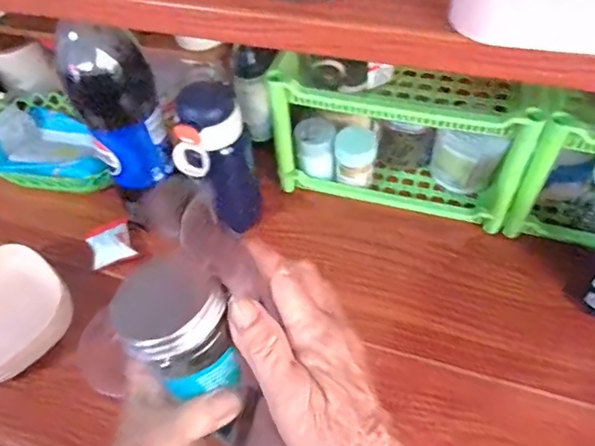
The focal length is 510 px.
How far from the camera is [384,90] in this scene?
57.3 cm

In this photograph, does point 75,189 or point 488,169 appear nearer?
point 488,169

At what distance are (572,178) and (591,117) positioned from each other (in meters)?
0.096

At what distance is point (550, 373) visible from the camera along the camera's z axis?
21.61 inches

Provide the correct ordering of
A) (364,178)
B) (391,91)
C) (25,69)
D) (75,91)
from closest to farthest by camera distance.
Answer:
(75,91) → (391,91) → (364,178) → (25,69)

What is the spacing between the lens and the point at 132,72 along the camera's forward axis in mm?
491

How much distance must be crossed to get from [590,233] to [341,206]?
0.292 meters

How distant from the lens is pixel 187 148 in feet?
1.710

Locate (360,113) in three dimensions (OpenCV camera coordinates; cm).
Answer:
(6.7, -11.7, 54.4)

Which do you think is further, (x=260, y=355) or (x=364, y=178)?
(x=364, y=178)

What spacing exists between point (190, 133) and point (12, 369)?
315mm

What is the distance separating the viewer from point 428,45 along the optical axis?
24.7cm

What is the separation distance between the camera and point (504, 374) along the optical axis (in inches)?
21.99

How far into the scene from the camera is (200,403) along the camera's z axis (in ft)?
0.863

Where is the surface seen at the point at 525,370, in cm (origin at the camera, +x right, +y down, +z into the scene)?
(24.7, 16.0, 55.6)

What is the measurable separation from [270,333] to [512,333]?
427 mm

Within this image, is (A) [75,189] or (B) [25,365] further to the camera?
(A) [75,189]

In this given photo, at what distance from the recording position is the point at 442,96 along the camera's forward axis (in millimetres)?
554

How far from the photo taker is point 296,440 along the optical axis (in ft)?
0.775

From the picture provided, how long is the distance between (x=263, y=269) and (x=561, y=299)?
0.466m

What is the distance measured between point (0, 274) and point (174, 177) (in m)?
0.240

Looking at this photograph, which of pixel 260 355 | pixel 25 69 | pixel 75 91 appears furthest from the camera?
pixel 25 69

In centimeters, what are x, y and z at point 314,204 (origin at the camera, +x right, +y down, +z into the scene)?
(2.2, -2.4, 66.6)
